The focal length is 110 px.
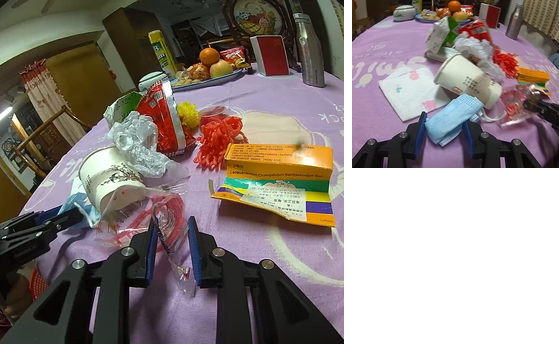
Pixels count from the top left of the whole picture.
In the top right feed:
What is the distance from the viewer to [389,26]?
0.413 meters

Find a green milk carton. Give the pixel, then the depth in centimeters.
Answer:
(440, 33), 18.4 centimeters

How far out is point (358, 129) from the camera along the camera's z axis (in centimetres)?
9.5

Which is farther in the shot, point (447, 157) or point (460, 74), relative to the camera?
point (460, 74)

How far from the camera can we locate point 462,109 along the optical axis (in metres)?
0.108

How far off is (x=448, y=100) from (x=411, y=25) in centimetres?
44.2

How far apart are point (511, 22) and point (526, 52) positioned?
202 mm

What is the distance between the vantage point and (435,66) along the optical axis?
21.8 cm

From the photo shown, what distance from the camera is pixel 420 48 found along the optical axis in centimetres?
26.5

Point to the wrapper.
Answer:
(515, 101)

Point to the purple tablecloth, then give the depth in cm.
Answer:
[373, 115], 11.9 cm

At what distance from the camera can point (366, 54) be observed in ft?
0.737

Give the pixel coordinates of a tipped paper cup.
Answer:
(467, 83)

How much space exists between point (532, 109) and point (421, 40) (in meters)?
0.326

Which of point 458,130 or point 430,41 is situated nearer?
point 458,130

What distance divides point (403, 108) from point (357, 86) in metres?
0.119

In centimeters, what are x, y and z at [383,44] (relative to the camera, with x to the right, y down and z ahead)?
(-21.8, -12.4, 26.8)

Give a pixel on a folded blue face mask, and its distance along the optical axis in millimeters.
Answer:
[455, 113], 106 millimeters

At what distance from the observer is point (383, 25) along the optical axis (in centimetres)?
42.1

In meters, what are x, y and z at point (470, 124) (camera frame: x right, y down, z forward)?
(0.014, 0.037, 0.095)

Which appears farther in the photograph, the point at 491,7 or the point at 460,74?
the point at 491,7

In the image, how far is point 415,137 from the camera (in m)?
0.073

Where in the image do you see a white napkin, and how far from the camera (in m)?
(409, 90), 0.159 m
